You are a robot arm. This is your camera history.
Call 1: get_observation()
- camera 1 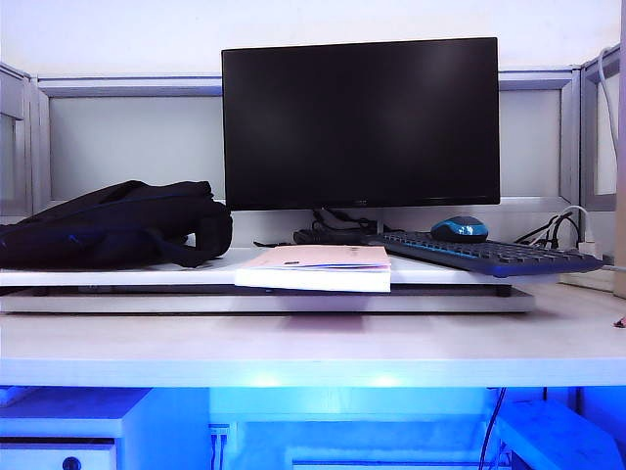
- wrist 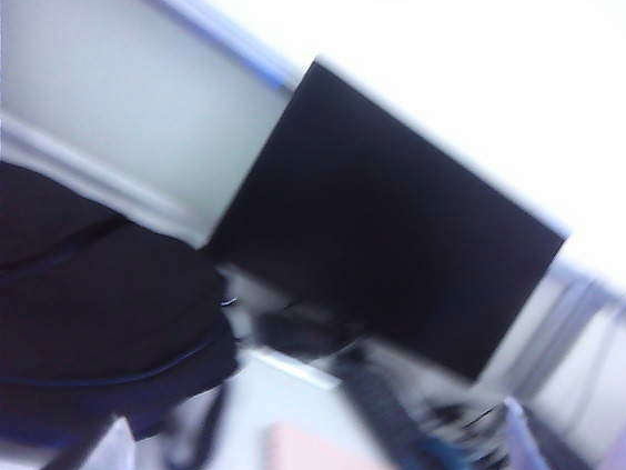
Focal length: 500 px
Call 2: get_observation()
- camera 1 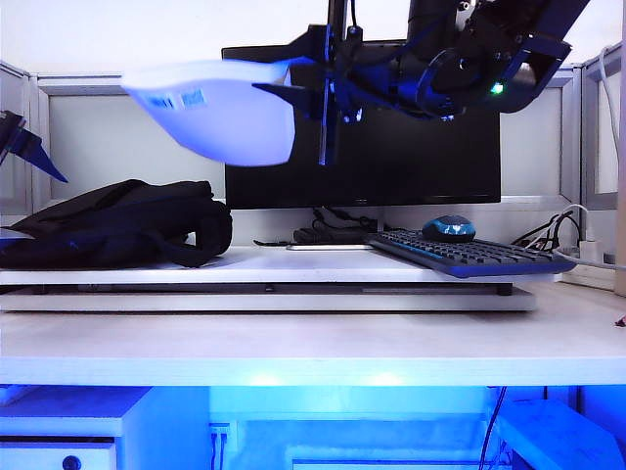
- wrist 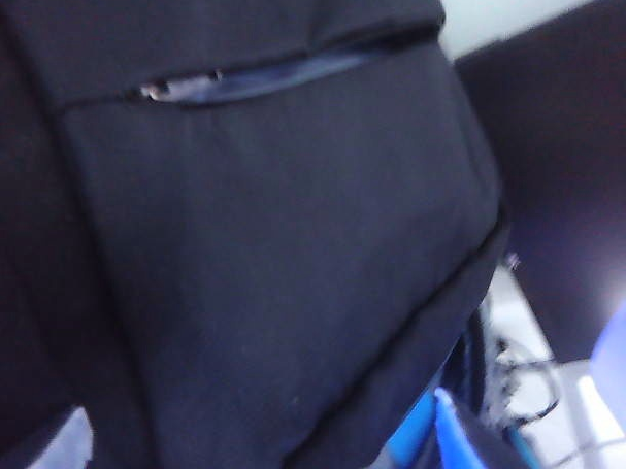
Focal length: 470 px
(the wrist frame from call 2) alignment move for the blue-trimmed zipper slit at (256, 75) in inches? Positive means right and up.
[-0.3, 1.8]

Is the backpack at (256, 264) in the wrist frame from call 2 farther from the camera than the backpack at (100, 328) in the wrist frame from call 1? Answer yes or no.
no

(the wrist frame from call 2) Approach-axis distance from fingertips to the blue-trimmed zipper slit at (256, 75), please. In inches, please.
4.0

